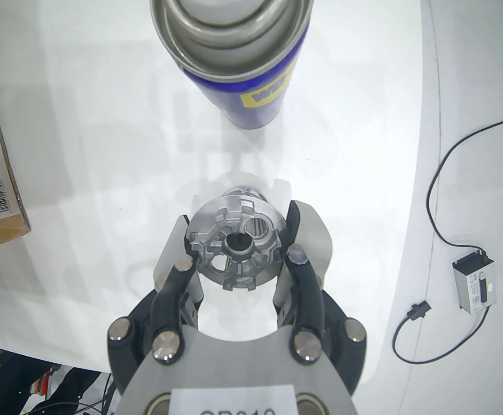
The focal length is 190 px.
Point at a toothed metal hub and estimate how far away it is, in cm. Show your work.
Pixel: (235, 248)
Endpoints: (215, 199), (263, 283)
Size in pixels = √((263 - 215)² + (283 - 199)²) = 97 px
Physical size ≈ 5.1 cm
Distance from the camera = focal length · physical size / size in pixels = 190 · 5.1 / 97 = 10.0 cm
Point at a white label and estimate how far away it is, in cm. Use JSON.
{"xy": [232, 401], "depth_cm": 4.5}
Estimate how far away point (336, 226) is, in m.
0.145
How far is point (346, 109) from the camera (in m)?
0.124
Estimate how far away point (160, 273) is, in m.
0.086
